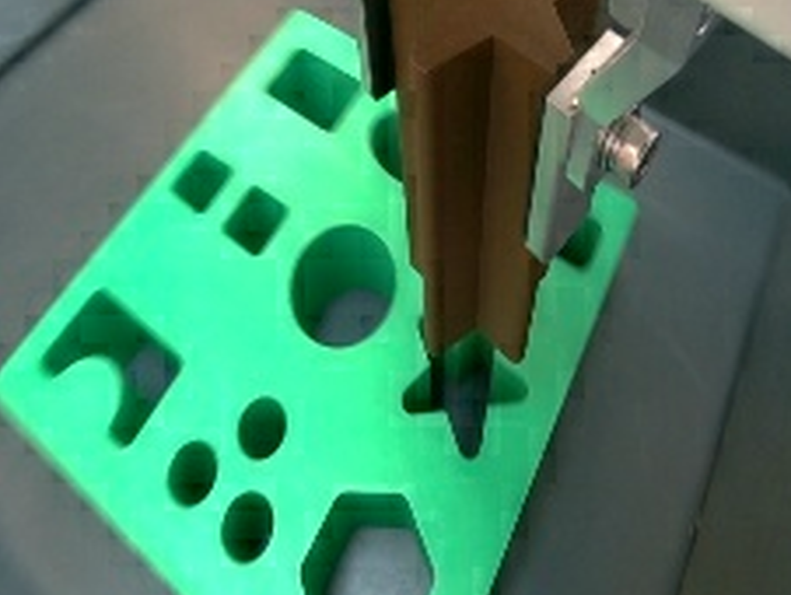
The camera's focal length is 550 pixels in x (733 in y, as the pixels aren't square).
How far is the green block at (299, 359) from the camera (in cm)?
25.8
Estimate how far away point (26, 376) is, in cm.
25.1
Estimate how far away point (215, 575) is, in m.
0.215
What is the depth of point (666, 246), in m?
0.335
